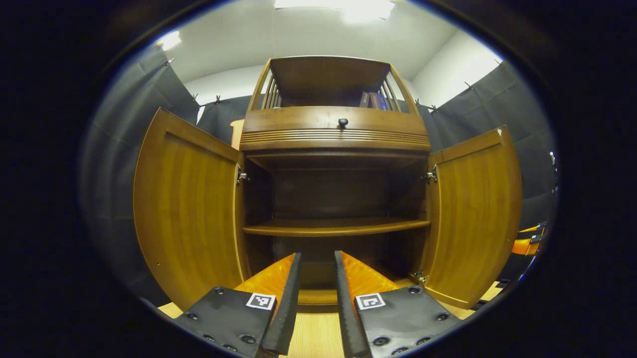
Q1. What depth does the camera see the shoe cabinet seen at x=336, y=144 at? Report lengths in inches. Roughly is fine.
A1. 16 in from the camera.

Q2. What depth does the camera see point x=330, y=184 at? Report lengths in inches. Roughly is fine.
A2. 29 in from the camera.

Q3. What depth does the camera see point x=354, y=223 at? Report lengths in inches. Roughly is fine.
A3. 20 in from the camera.

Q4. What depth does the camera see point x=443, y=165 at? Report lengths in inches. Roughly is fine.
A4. 13 in from the camera.

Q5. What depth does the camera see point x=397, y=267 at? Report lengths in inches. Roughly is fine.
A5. 21 in from the camera.

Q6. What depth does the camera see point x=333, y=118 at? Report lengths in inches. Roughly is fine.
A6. 17 in from the camera.

